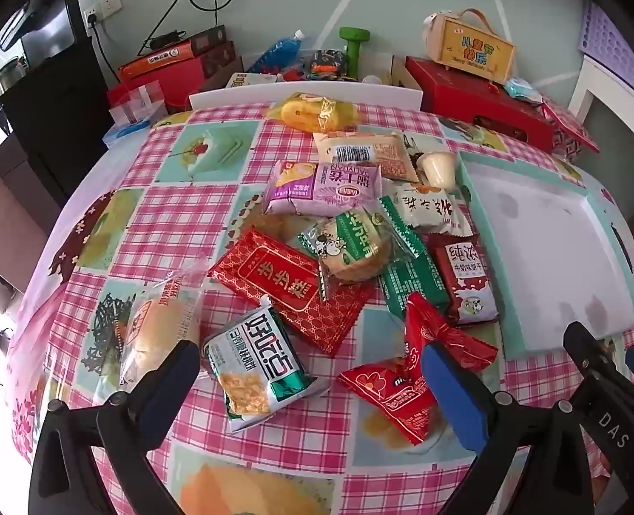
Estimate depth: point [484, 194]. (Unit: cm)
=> approx. 25.3 centimetres
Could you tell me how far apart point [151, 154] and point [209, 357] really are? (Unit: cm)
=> approx. 30.4 centimetres
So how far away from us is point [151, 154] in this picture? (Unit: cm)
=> approx. 29.3 centimetres
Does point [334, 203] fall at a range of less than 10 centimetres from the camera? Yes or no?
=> no
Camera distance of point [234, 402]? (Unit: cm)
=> approx. 13.1 centimetres
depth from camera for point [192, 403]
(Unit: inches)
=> approx. 5.8 inches
